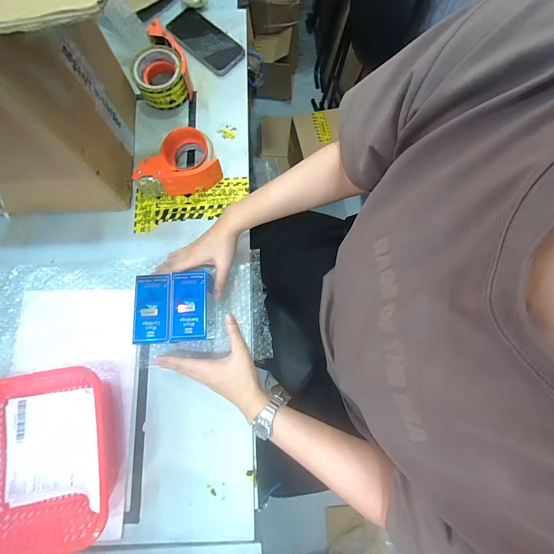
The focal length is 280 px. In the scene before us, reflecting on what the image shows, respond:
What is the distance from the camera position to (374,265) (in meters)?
0.245

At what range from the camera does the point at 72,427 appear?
45.4 centimetres

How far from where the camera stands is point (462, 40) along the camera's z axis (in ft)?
0.582

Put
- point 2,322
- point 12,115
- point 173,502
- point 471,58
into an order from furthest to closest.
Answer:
1. point 2,322
2. point 173,502
3. point 12,115
4. point 471,58

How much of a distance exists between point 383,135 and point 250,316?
33.6 cm

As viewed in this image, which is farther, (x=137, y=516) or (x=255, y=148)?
(x=255, y=148)

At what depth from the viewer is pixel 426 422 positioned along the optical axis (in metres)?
0.199

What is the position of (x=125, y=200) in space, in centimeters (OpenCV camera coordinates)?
(-26.7, -13.4, 50.1)

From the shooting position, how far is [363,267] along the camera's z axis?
26.4 cm

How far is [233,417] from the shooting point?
18.32 inches

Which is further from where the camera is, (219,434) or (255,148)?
(255,148)

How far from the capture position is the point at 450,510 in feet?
0.626

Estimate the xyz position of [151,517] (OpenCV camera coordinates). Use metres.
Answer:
(-0.191, 0.366, 0.433)

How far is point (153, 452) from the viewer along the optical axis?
0.449m

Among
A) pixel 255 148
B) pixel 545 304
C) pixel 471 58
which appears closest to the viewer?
pixel 545 304

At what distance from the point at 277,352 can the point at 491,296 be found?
1.563 ft

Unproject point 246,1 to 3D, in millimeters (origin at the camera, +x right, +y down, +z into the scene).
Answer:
(-118, -1077, 1114)

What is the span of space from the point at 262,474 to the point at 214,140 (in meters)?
0.683

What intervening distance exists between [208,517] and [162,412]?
0.170m

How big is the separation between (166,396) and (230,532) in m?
0.222

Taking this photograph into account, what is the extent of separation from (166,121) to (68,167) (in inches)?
9.52

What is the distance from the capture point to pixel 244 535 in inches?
16.87

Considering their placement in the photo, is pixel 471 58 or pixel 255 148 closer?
pixel 471 58
